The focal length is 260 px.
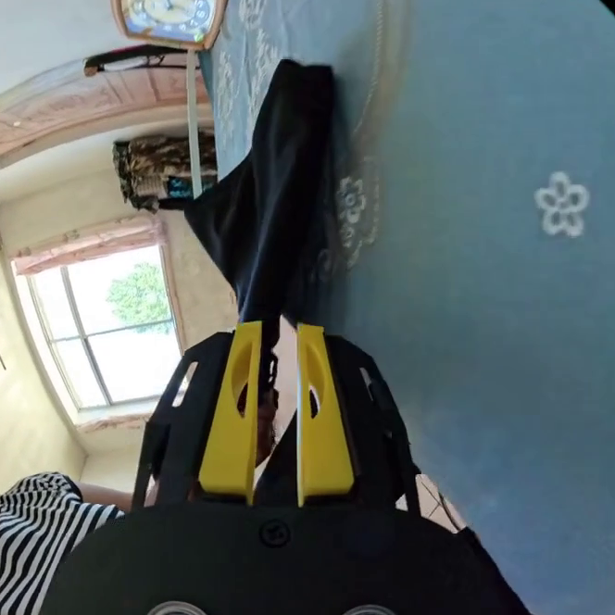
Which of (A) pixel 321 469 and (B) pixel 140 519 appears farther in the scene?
(A) pixel 321 469

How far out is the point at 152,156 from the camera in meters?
1.661

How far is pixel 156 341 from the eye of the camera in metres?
3.174

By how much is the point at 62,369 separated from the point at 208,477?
448.0 cm

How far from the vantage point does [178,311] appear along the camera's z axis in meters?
3.033

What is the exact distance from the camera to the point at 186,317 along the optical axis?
10.179 ft

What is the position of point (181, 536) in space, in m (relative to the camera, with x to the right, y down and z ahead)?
(-0.025, 0.046, 0.035)

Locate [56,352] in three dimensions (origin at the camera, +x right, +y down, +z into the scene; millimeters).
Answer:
(-3587, 552, 2552)

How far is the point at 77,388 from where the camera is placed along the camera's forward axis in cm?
286.5

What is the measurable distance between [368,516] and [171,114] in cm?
232.6

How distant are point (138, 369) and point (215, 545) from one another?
13.451ft

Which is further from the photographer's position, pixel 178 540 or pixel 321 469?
pixel 321 469

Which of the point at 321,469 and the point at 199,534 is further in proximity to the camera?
the point at 321,469

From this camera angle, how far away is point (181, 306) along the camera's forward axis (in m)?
3.023

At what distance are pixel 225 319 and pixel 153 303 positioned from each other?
986mm

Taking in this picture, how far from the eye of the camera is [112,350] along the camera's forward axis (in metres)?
2.957

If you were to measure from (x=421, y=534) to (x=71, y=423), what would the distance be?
484.9cm

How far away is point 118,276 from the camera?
104.75 inches

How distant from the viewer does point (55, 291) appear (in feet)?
7.726

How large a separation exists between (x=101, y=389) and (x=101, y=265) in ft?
6.430

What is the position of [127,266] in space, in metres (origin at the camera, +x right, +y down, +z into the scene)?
(-2.166, -0.555, 2.660)
